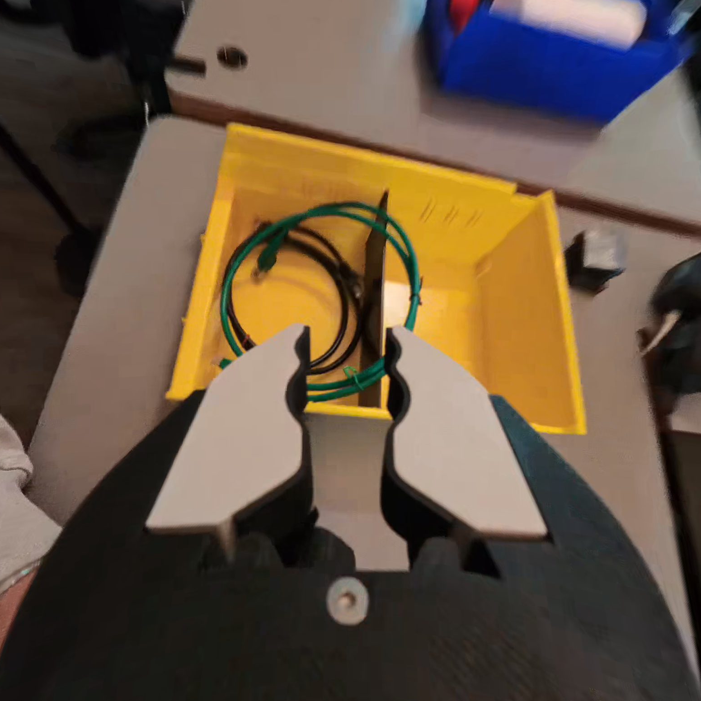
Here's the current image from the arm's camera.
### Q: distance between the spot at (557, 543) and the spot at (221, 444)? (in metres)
A straight line from the spot at (557, 543) to the spot at (221, 444) would be 0.067 m long.

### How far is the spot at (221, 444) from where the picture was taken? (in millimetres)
The camera sees the spot at (221, 444) at a depth of 79 mm.

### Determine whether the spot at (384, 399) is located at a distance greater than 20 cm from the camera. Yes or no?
yes

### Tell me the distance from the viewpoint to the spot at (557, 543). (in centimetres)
From the lens, the spot at (557, 543) is about 6.3 cm away.

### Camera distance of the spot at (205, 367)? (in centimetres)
The distance between the lens and the spot at (205, 367) is 29.2 cm.

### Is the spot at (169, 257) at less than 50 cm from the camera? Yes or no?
yes

